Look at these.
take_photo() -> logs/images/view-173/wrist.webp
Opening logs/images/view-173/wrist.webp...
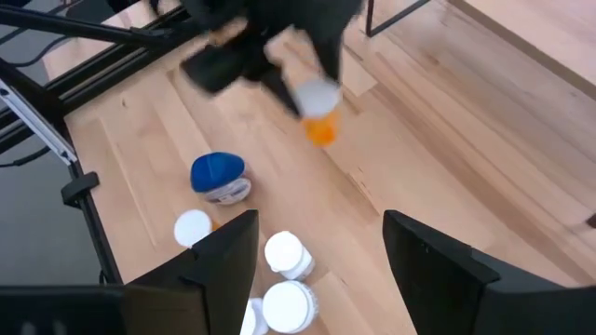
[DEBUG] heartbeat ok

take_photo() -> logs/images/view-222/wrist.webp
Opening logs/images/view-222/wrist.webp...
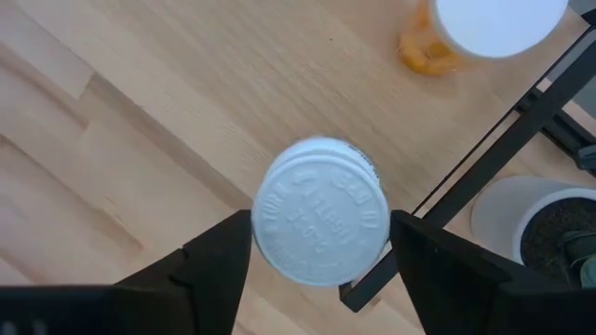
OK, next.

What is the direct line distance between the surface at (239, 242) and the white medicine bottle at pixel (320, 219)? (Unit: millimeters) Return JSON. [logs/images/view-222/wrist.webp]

{"result_mm": 28}

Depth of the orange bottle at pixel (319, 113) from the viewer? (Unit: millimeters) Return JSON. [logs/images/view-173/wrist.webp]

{"result_mm": 287}

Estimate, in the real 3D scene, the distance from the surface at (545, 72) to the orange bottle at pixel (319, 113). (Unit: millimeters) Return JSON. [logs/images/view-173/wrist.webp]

{"result_mm": 387}

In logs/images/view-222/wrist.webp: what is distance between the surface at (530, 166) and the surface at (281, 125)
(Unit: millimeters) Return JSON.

{"result_mm": 291}

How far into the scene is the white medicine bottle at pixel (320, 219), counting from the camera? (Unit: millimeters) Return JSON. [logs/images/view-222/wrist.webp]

{"result_mm": 100}

